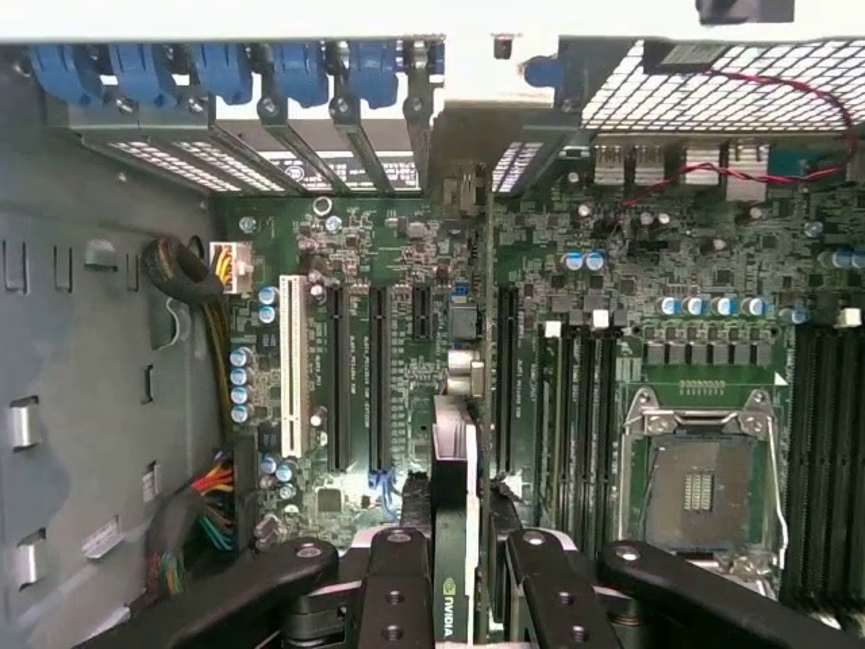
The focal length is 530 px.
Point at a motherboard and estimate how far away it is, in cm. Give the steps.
Position in the image: (650, 321)
Edge pixels: (234, 368), (796, 387)
Size in the image = sqrt((796 - 234)**2 + (387 - 368)**2) = 562 px
Actual size ~ 27.3 cm
Distance from the camera = focal length * actual size / size in the image = 530 * 27.3 / 562 = 25.7 cm
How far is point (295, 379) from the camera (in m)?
0.247
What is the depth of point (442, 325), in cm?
25.9
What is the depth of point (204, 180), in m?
0.219
